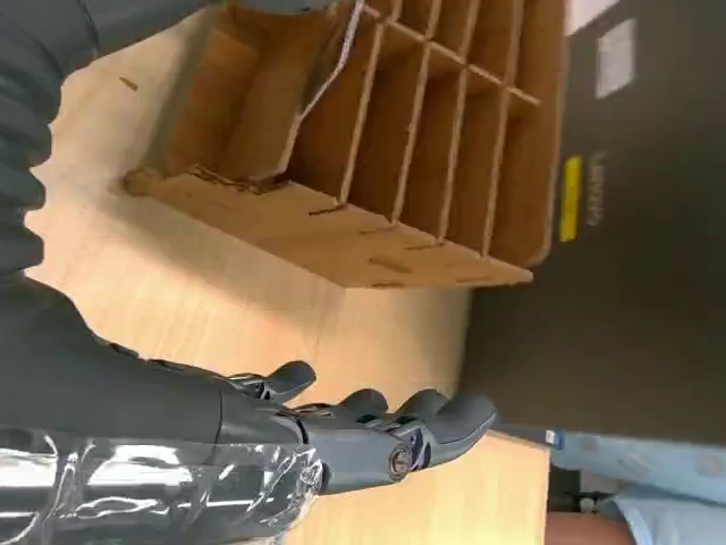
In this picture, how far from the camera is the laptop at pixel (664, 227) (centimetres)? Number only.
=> 30.5
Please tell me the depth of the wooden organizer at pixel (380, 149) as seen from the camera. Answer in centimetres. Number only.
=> 24.3
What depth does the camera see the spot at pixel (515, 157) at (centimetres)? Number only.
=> 27.7
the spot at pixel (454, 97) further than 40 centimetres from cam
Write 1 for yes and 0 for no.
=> 0
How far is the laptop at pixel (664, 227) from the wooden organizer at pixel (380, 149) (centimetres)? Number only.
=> 19.5
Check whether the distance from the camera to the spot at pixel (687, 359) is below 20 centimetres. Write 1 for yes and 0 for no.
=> 0
